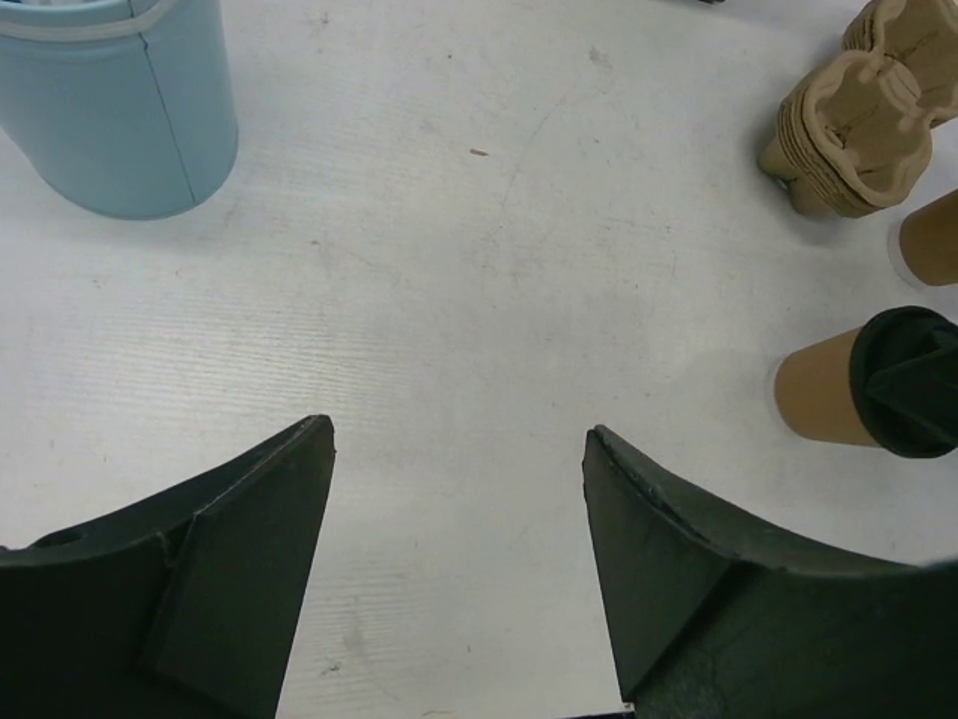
Pulling the lid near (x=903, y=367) to centre it in the picture: is the leading edge its left or right side?

Left

Which edge of the tan kraft paper cup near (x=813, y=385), left or right as the camera sees it, should a person grab to hold it at the end nearest the gripper?

Left

Would telling the robot to swing its gripper leftward in the camera frame send it toward it or away from it, with respect to the tan kraft paper cup?

Away from it

